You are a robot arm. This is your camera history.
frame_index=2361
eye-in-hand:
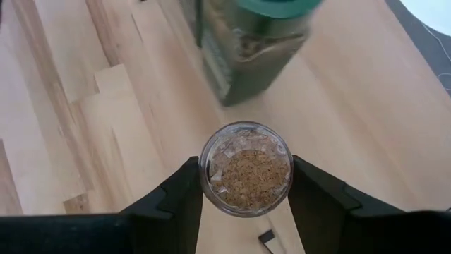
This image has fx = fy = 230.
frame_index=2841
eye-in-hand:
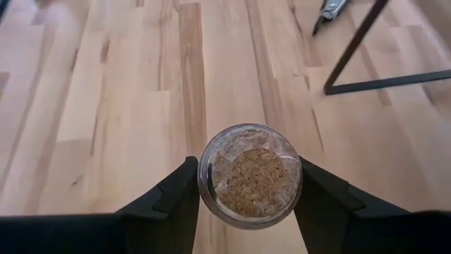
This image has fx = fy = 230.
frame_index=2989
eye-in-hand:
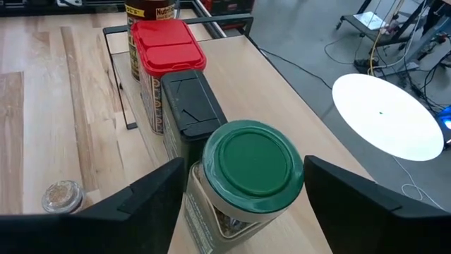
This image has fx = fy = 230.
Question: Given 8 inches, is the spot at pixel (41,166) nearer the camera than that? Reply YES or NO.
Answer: NO

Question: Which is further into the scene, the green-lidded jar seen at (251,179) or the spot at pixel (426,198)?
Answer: the spot at pixel (426,198)

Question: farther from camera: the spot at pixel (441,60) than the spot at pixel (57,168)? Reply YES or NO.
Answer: YES

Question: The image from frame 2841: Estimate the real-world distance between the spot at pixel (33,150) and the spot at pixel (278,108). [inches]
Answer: 11.4 inches

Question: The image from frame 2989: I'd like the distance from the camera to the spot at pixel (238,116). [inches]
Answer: 10.1 inches

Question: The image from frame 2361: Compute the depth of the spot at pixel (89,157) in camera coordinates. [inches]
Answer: 12.1 inches

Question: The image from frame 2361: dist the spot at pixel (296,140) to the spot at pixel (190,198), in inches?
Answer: 5.2 inches

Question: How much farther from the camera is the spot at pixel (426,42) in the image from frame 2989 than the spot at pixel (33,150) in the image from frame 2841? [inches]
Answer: 72.1 inches

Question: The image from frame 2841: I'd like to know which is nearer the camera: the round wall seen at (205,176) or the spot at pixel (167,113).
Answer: the round wall seen at (205,176)

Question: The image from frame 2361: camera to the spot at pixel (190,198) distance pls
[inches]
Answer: 2.9 inches

